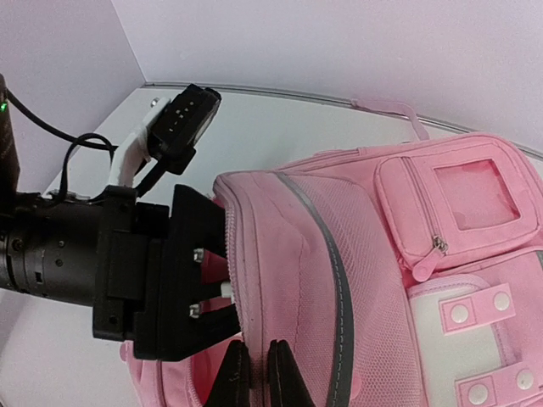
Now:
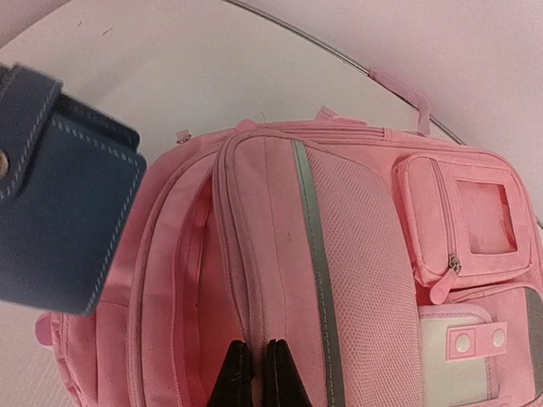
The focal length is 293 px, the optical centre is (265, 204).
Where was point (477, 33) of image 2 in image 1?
[422, 23]
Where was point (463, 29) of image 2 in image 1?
[408, 26]
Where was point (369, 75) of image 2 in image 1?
[352, 105]
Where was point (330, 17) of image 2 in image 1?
[301, 67]
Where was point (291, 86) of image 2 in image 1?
[279, 141]
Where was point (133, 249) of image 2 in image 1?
hidden
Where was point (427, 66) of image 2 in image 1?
[397, 75]
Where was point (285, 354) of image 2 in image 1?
on the gripper
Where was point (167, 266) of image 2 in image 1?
hidden
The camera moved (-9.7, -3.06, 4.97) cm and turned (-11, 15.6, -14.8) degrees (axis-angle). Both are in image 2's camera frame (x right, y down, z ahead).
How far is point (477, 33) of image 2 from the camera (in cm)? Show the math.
In image 1: (422, 23)
Lens distortion: too large to triangulate
Depth: about 30.1 cm
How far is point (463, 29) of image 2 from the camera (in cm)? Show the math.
In image 1: (408, 26)
Lens distortion: too large to triangulate
Depth: about 30.9 cm
